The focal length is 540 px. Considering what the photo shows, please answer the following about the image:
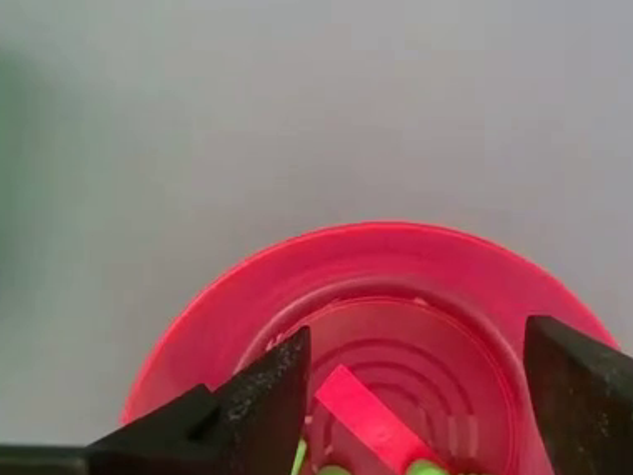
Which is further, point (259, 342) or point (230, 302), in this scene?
point (259, 342)

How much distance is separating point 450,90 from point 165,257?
100 millimetres

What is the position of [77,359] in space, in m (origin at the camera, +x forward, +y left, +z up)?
(0.165, 0.071, -0.036)

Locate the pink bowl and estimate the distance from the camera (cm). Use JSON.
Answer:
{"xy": [235, 319], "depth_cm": 14.0}

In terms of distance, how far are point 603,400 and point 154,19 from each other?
16.0 cm

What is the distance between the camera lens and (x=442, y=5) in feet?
0.54

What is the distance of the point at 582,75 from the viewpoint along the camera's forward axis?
0.528ft

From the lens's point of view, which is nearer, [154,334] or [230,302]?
[230,302]

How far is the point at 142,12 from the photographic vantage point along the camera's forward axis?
0.17 metres

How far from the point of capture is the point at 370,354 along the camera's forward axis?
0.15 m

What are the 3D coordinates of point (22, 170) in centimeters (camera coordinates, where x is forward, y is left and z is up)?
(16.9, 8.8, 2.0)

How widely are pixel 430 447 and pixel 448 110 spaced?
100 mm

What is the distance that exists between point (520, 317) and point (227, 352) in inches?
3.10

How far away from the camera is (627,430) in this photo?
0.07 metres

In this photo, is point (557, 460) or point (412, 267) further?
point (412, 267)

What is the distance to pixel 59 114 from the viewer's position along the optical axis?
0.17 meters

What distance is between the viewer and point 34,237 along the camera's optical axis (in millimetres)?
168

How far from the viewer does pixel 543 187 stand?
16.0cm
